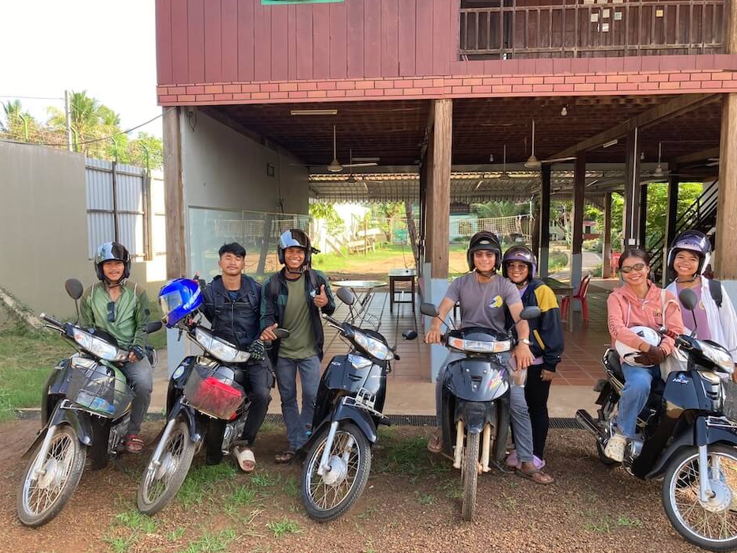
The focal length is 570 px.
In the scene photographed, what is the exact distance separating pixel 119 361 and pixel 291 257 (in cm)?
116

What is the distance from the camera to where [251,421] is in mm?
3568

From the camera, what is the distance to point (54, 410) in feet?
10.3

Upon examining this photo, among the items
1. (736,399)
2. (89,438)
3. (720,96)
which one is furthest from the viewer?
(720,96)

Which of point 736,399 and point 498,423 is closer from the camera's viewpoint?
point 498,423

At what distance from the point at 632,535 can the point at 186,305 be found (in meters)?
2.58

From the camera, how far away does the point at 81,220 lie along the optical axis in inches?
375

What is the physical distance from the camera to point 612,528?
9.54ft

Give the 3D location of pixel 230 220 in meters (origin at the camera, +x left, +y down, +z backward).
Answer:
(1.83, -0.75, -7.61)

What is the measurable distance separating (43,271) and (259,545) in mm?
7499

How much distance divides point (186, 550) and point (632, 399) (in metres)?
2.41

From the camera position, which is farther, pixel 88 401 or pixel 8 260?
pixel 8 260

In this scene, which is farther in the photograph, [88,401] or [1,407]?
[1,407]

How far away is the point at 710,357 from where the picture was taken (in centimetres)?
277

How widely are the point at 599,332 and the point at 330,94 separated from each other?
5400mm

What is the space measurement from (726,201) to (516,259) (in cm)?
323

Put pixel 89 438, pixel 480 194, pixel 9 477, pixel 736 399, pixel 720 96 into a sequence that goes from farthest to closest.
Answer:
pixel 480 194
pixel 720 96
pixel 736 399
pixel 9 477
pixel 89 438

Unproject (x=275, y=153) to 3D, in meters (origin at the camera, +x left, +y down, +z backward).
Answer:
(1.67, -2.21, -10.32)

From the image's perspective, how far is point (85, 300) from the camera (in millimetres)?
3469

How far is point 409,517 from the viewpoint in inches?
120

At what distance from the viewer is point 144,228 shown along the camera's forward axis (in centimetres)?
1145

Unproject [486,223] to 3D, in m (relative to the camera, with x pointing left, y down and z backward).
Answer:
(-3.64, -1.63, -17.61)

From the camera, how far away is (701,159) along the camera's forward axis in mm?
12009
